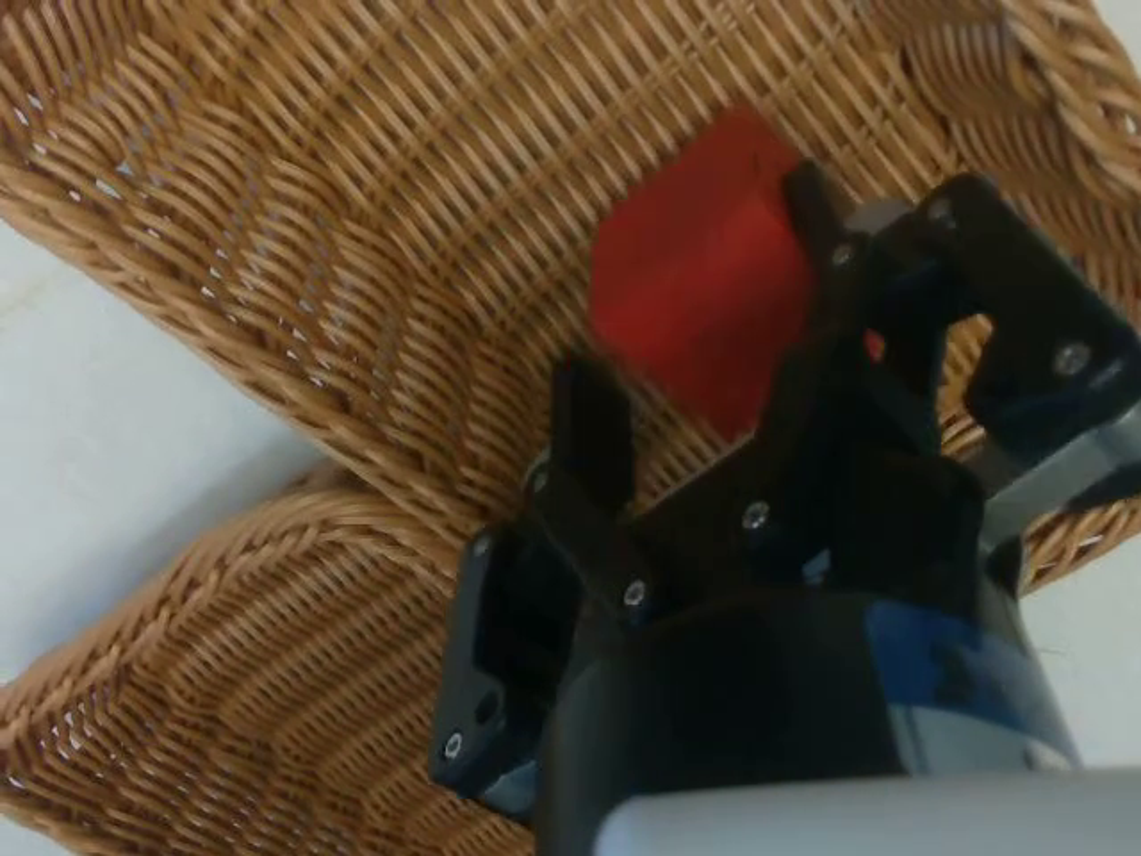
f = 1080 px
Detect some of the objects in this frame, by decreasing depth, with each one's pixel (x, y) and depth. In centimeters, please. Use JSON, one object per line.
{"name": "brown wicker basket", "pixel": [271, 691], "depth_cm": 40.6}
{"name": "brown wicker basket", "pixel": [377, 222], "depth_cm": 28.5}

